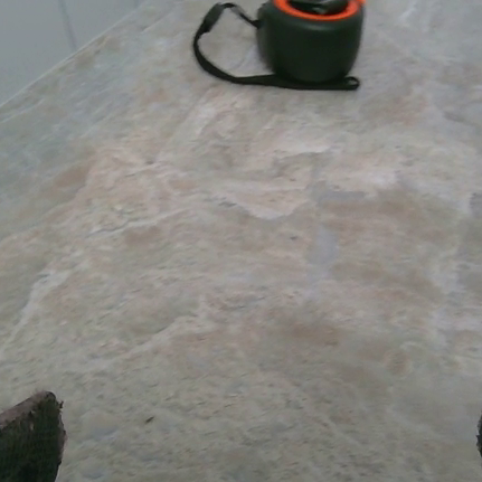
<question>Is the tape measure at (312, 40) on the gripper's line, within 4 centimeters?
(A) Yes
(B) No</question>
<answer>B</answer>
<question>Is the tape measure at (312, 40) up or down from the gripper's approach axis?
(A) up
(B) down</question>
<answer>A</answer>
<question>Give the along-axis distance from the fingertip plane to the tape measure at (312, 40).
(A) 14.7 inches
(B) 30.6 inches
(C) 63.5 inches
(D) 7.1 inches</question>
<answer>D</answer>
